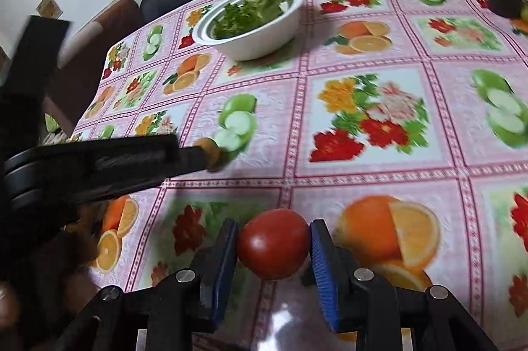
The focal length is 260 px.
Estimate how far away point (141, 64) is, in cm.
43.4
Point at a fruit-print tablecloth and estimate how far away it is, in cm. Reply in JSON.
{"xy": [391, 165], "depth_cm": 16.1}
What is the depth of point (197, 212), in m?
0.199
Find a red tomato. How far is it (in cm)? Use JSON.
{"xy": [274, 242], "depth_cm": 10.6}
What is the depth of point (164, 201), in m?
0.219
